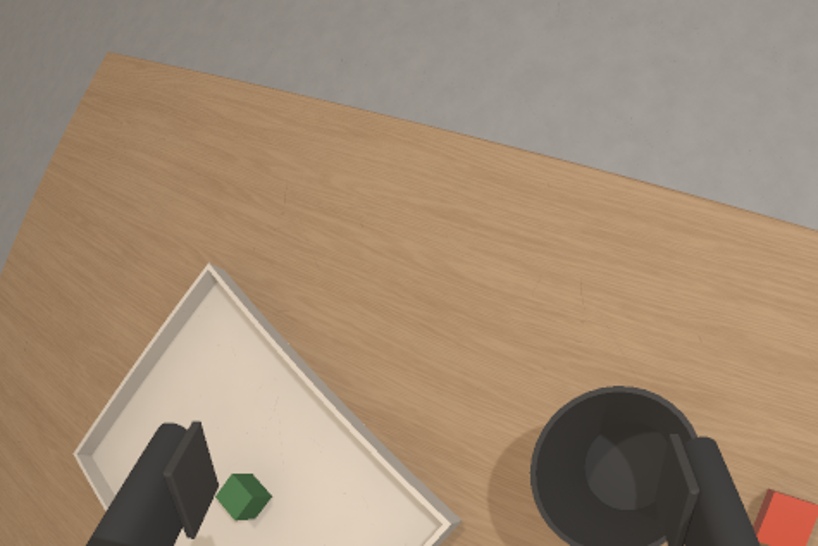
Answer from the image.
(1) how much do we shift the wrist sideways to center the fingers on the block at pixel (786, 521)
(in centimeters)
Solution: Right by 18.0 cm
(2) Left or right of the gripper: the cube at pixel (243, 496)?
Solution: Left
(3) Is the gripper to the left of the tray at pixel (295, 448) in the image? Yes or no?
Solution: No
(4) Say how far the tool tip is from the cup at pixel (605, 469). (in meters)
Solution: About 0.281 m
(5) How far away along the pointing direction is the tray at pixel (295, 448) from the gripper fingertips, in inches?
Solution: About 9.9 in
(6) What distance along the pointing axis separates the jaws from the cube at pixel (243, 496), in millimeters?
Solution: About 213 mm
